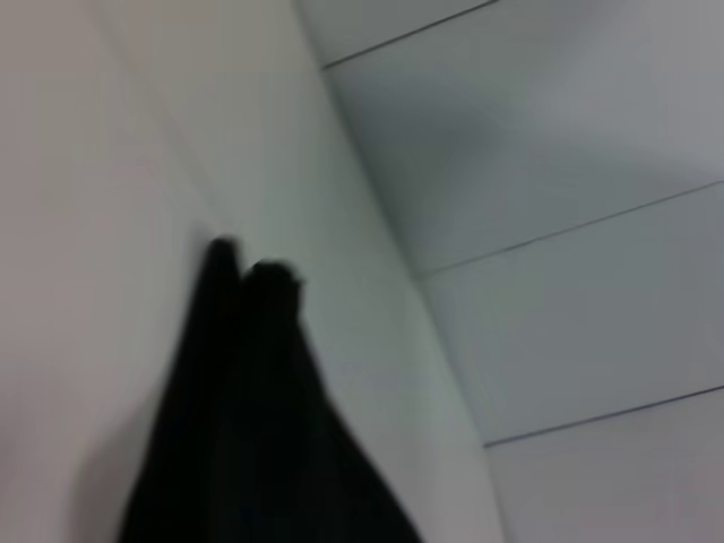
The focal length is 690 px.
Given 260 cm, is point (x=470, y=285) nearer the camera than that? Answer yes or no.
yes
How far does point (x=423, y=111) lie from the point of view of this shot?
98.6 cm
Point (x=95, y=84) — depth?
29.0 cm
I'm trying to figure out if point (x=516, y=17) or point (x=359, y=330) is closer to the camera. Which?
point (x=359, y=330)
